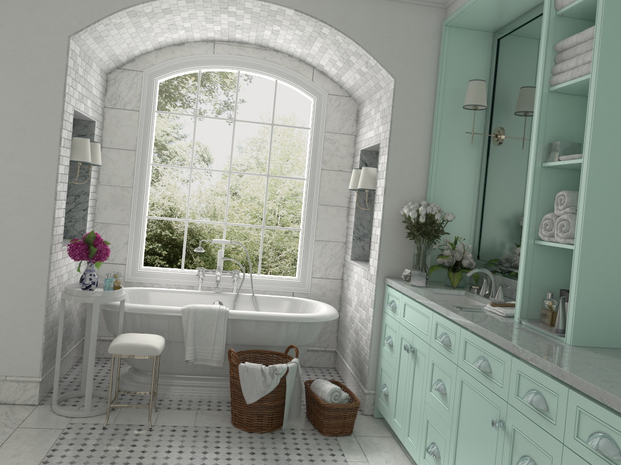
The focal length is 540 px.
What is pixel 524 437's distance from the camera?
89.2 inches

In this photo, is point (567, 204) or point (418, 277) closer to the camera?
point (567, 204)

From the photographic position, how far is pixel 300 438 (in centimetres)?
385

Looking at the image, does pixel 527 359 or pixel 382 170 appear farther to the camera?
pixel 382 170

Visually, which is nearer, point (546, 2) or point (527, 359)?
point (527, 359)

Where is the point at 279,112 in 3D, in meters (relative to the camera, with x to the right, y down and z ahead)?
(-0.60, -1.91, 10.51)

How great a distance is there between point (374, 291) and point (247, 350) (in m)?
1.12

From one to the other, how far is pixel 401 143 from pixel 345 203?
132 cm

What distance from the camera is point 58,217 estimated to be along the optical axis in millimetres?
4063

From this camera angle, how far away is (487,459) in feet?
8.34

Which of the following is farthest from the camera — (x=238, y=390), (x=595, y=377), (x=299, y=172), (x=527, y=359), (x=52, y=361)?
(x=299, y=172)

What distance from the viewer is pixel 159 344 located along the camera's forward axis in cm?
385

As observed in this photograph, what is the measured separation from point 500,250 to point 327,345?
2.26m

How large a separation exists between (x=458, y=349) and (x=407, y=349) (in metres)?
0.68

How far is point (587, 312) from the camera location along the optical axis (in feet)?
8.04

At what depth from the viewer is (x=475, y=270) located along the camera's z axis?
3673mm

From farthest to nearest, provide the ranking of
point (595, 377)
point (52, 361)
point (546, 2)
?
point (52, 361)
point (546, 2)
point (595, 377)

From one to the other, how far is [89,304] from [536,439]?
3.36m

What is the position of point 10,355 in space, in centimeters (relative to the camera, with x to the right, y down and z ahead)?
(-222, 108, 396)

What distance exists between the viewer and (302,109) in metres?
10.6

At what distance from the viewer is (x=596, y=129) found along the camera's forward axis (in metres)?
2.43

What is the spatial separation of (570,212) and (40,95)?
3618 mm

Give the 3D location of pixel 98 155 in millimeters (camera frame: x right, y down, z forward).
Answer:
(-1858, -474, 4711)
